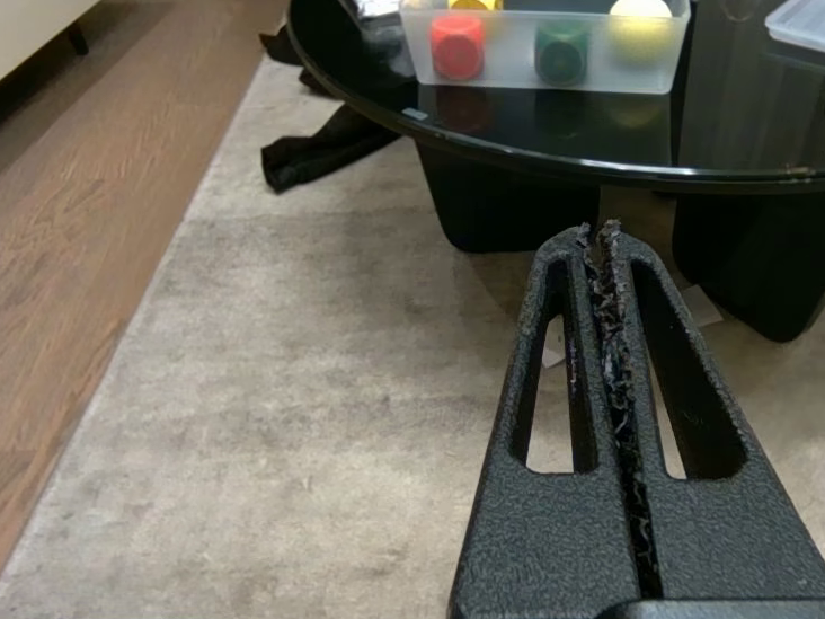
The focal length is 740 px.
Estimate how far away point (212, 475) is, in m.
0.86
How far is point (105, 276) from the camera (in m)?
1.14
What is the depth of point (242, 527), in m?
0.81
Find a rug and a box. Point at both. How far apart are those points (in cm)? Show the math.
Rug: at (254, 506), depth ≈ 82.9 cm
Box: at (544, 44), depth ≈ 65.7 cm
Offset across the image ≈ 56.8 cm
Depth offset = 82.9 - 65.7 = 17.2 cm
Straight-line distance = sqrt(offset across the image^2 + depth offset^2) = sqrt(56.8^2 + 17.2^2) = 59.3 cm
